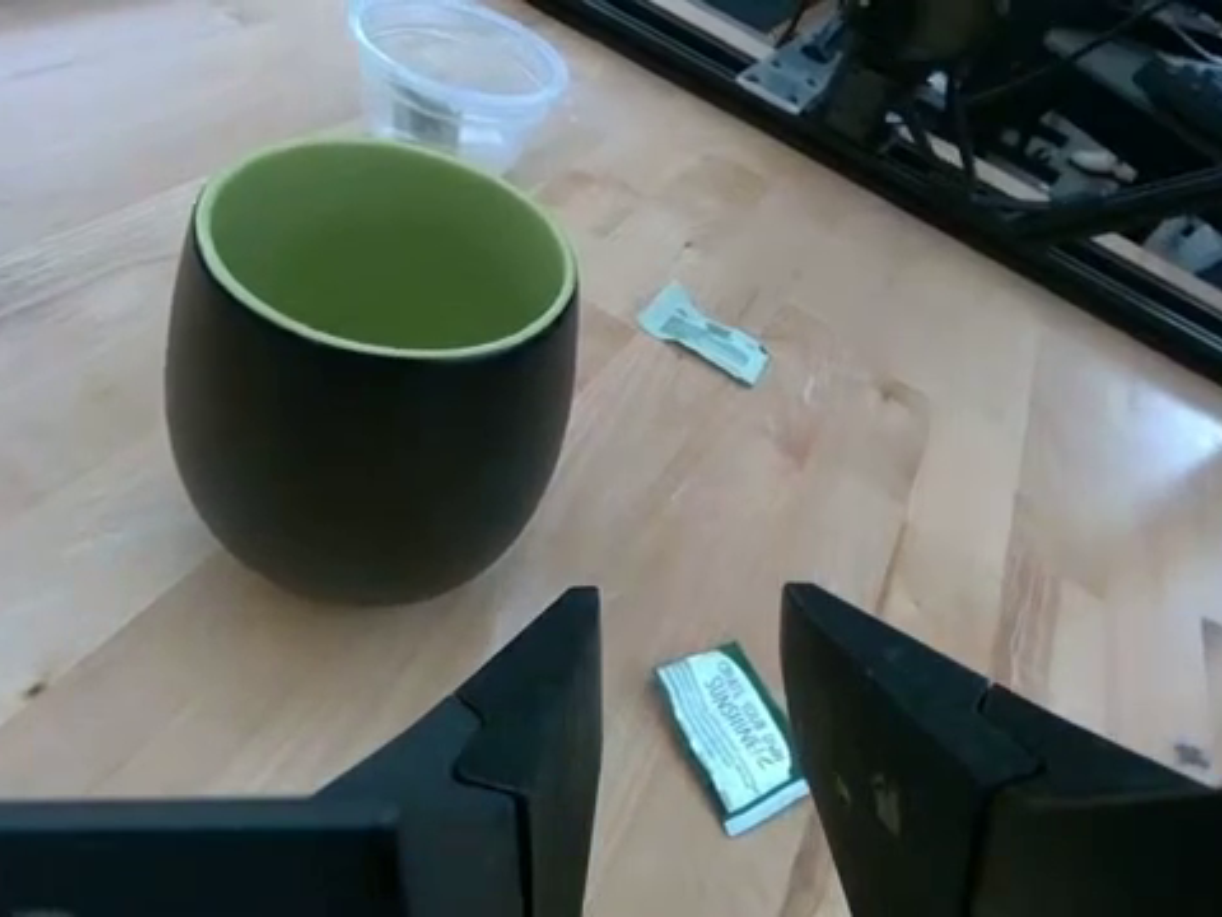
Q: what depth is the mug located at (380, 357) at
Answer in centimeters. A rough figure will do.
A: 16
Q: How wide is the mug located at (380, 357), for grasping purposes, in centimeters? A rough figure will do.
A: 9
